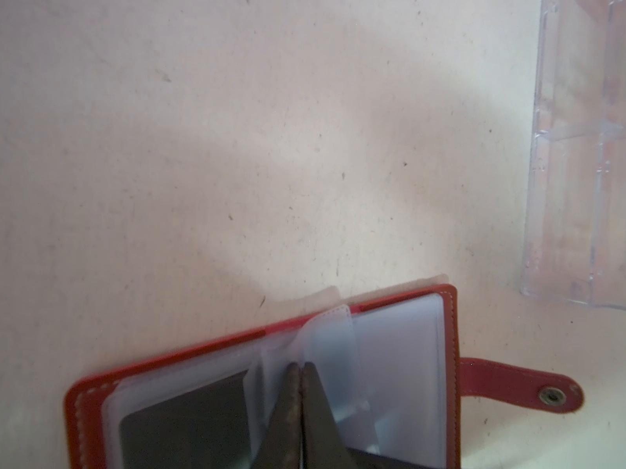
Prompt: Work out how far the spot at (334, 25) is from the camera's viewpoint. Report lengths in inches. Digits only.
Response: 4

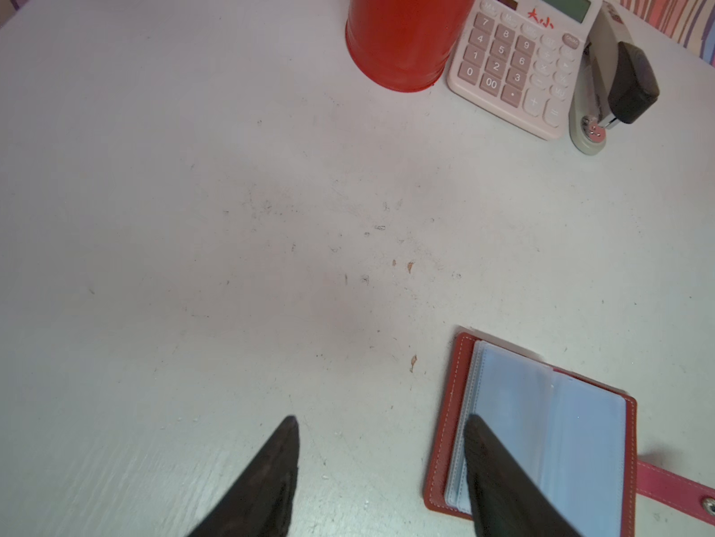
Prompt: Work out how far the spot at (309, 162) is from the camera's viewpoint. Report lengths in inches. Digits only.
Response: 9

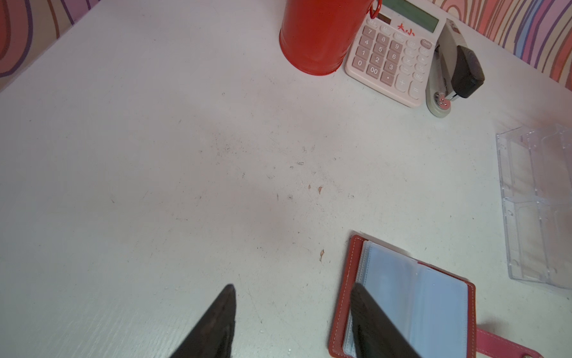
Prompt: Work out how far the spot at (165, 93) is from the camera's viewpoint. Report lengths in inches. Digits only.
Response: 9

